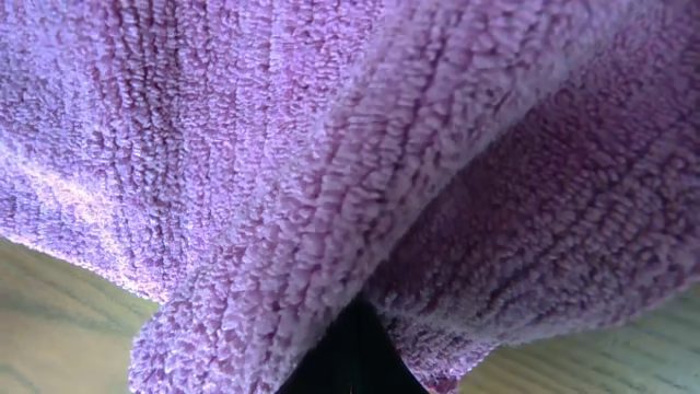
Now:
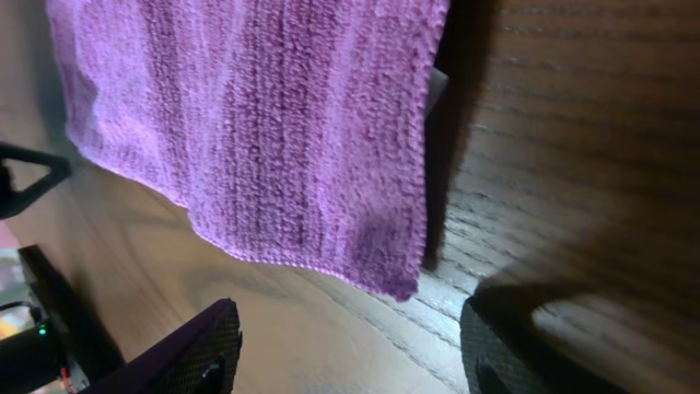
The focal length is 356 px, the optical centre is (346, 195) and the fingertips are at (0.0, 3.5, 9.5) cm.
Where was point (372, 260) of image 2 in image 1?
out of view
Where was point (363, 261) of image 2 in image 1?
out of view
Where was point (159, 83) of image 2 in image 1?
[136, 122]
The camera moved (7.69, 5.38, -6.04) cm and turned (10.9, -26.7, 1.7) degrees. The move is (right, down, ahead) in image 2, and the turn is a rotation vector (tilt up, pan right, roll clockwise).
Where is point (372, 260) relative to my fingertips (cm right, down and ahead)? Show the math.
Same point in image 1: out of view, so can't triangulate
Depth ≈ 10.3 cm
Right of the camera = (x - centre x) × depth / focal length = (372 - 346) × 10.3 / 356 = 0.8 cm
Down from the camera = (y - centre y) × depth / focal length = (260 - 195) × 10.3 / 356 = 1.9 cm
From the fingertips = (right, down, depth) - fingertips = (0.8, 1.9, 10.3) - (0.0, 3.5, 9.5) = (0.8, -1.6, 0.8) cm
Between the fingers? maybe
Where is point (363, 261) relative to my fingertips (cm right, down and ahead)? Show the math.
Same point in image 1: out of view, so can't triangulate
Depth ≈ 10.5 cm
Right of the camera = (x - centre x) × depth / focal length = (363 - 346) × 10.5 / 356 = 0.5 cm
Down from the camera = (y - centre y) × depth / focal length = (261 - 195) × 10.5 / 356 = 1.9 cm
From the fingertips = (right, down, depth) - fingertips = (0.5, 1.9, 10.5) - (0.0, 3.5, 9.5) = (0.5, -1.6, 1.0) cm
Between the fingers? no
